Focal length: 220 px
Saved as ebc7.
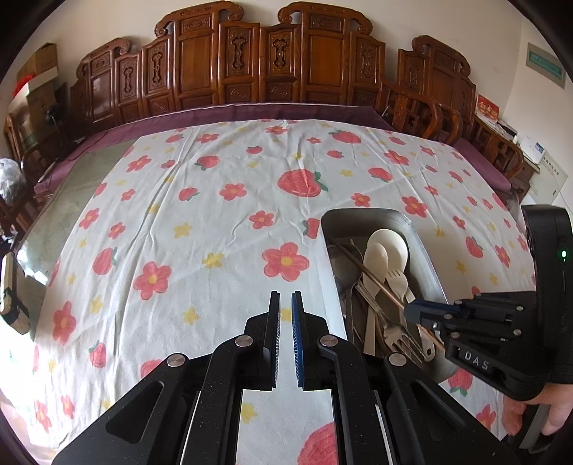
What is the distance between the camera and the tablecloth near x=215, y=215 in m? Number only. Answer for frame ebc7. 0.307
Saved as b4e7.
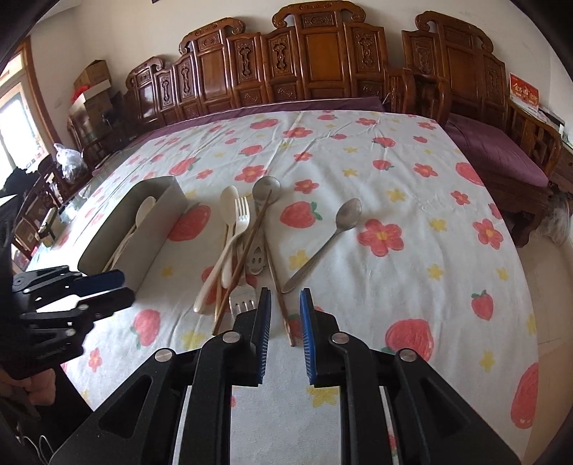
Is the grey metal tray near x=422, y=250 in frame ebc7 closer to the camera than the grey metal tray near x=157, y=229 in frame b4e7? yes
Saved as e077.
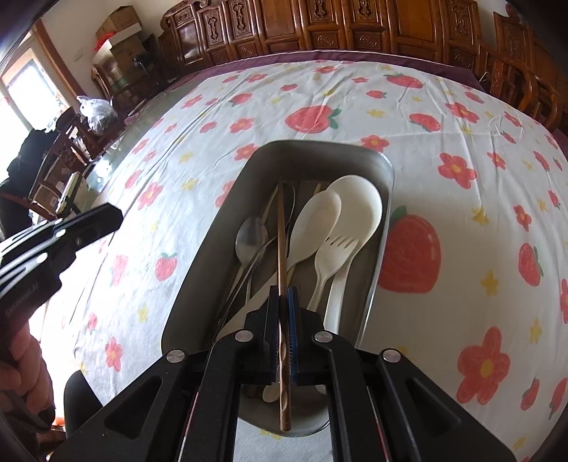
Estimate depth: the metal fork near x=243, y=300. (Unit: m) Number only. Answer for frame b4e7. 0.198
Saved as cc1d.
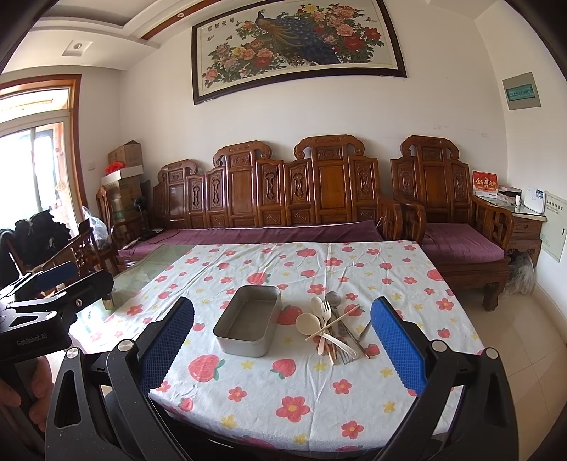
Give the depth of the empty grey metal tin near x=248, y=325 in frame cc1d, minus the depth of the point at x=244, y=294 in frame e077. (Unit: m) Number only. 0.340
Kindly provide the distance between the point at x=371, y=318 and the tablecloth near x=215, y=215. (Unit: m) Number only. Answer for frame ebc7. 0.248
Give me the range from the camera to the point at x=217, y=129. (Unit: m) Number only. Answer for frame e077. 0.330
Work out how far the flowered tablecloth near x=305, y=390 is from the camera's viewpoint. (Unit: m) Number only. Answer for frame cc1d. 0.328
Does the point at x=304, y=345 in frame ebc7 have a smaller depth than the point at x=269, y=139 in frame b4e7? yes
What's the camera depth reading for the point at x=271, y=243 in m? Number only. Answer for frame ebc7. 0.280
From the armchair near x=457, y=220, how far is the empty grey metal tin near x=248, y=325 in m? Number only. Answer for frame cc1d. 1.621
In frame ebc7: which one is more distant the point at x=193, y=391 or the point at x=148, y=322 point at x=148, y=322
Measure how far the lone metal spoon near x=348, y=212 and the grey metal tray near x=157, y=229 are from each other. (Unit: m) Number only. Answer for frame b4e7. 0.259
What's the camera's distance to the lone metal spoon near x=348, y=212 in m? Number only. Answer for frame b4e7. 0.250
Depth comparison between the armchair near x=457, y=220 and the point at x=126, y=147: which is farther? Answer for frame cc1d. point at x=126, y=147
